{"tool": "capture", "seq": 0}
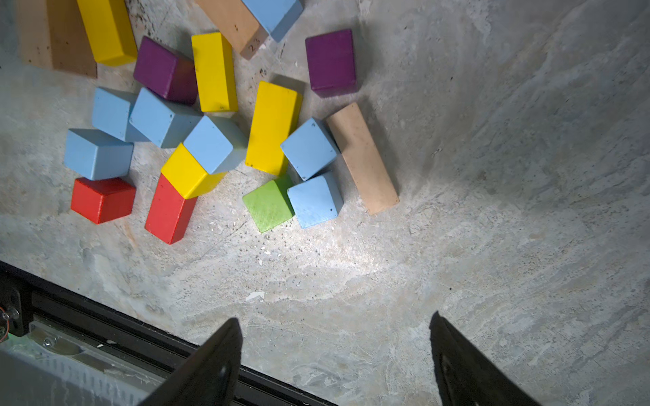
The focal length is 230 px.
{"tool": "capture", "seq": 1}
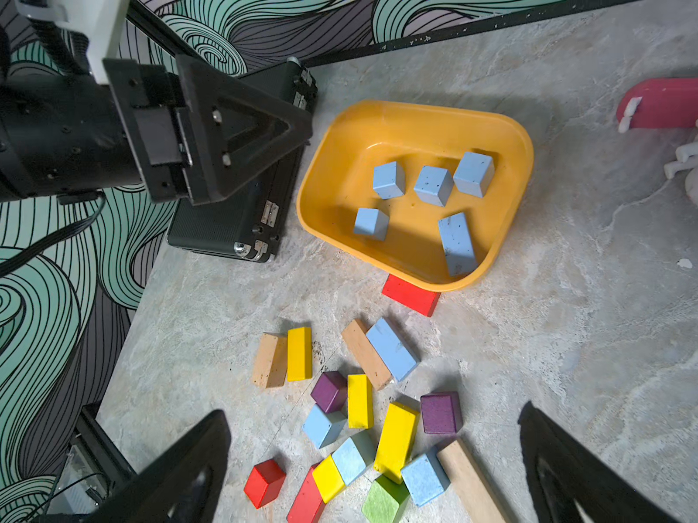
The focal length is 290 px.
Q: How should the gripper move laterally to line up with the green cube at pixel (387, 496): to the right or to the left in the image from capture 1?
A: right
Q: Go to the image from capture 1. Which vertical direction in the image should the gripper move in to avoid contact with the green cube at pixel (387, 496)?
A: up
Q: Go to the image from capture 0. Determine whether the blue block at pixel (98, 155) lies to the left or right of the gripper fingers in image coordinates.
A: left
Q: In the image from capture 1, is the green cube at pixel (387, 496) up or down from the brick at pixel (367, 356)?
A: down
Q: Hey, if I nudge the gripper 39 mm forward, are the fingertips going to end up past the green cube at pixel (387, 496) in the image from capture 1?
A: nope
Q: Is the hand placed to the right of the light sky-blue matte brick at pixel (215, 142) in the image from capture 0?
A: yep
